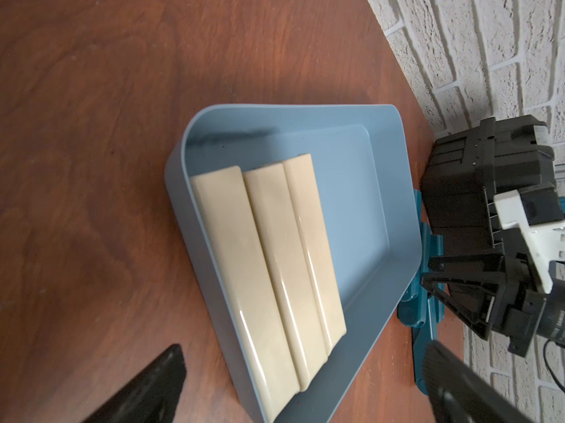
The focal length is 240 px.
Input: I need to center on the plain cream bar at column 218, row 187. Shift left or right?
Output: Left
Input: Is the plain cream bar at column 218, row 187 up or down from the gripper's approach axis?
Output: Up
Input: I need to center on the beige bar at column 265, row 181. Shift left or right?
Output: Left
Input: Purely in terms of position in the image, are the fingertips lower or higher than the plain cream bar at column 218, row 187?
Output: Lower
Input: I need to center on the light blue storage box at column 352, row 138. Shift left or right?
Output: Right
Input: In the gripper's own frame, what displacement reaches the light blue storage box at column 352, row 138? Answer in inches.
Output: Right by 2.0 inches, then up by 1.1 inches, then forward by 8.7 inches
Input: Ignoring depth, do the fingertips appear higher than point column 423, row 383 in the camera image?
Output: Yes
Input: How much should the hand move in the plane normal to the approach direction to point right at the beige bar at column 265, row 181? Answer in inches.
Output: Left by 1.0 inches, then up by 1.5 inches
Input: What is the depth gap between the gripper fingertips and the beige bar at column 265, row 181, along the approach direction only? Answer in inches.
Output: Roughly 2.6 inches
